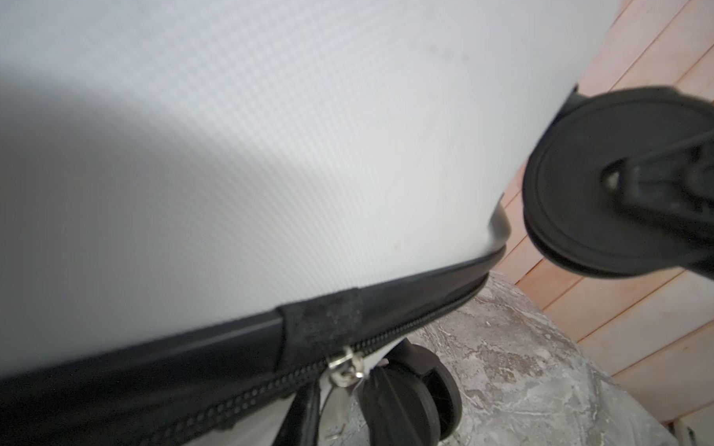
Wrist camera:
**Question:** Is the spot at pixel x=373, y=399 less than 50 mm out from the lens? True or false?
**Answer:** false

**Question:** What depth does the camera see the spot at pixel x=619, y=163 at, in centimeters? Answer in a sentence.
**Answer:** Measured from the camera, the spot at pixel x=619, y=163 is 10.8 cm away.

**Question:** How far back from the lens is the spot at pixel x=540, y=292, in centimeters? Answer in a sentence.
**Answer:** From the lens, the spot at pixel x=540, y=292 is about 57.0 cm away.

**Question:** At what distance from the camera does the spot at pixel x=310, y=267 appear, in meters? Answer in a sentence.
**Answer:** The distance from the camera to the spot at pixel x=310, y=267 is 0.062 m.

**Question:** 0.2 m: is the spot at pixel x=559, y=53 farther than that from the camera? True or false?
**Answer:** false

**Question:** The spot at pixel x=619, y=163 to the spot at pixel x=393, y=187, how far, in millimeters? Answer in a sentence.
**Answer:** The spot at pixel x=619, y=163 and the spot at pixel x=393, y=187 sit about 103 mm from each other.

